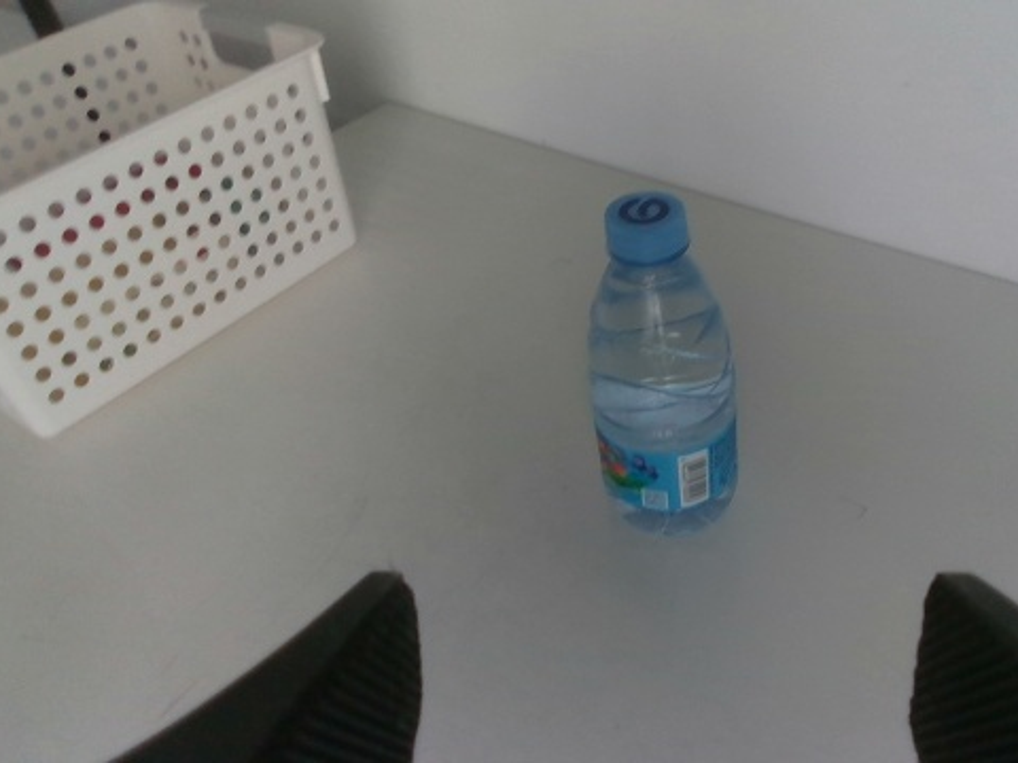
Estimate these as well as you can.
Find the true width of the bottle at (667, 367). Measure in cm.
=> 6.0 centimetres
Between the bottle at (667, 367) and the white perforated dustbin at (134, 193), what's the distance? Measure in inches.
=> 12.7 inches
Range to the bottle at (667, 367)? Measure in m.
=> 0.378 metres
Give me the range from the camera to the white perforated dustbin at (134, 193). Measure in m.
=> 0.514 metres
